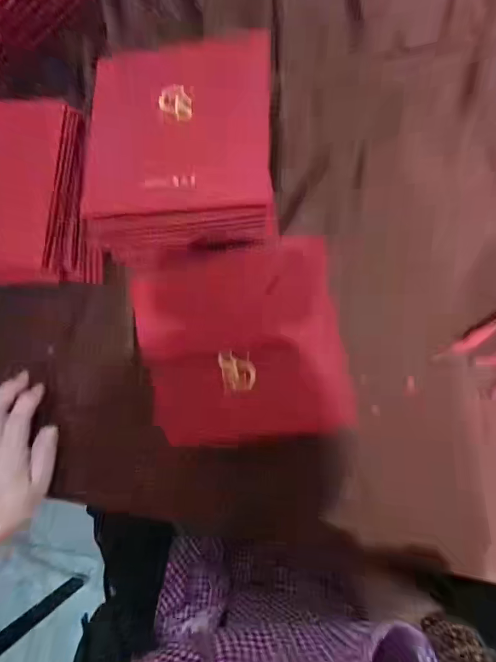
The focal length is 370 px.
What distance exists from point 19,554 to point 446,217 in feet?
3.594

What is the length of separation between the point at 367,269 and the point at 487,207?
11.3 cm

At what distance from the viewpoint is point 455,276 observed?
343 mm

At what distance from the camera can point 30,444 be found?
13.49 inches

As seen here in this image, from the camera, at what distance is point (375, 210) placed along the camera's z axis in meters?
0.379

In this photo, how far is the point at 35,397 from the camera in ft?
1.144

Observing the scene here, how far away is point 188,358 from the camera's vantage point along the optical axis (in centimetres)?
28.5

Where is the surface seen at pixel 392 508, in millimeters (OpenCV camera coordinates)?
(140, 172, 349)

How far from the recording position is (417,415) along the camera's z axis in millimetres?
354

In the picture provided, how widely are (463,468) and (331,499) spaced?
0.131 metres

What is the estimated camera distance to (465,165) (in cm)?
32.4

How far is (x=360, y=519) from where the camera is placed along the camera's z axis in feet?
1.186

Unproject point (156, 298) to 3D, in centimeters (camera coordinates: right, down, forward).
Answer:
(-7.1, -2.5, 28.7)

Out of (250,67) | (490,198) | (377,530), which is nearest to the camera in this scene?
(250,67)

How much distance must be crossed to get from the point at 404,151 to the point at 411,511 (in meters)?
0.337

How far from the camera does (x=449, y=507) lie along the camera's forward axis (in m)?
0.319

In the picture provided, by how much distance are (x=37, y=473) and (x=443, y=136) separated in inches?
18.89

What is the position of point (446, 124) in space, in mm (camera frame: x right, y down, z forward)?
(171, -178, 324)

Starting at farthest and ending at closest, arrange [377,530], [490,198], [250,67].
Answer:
[377,530]
[490,198]
[250,67]

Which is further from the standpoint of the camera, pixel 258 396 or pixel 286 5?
pixel 286 5

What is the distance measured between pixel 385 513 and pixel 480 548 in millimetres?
78

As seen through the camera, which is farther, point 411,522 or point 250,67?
point 411,522
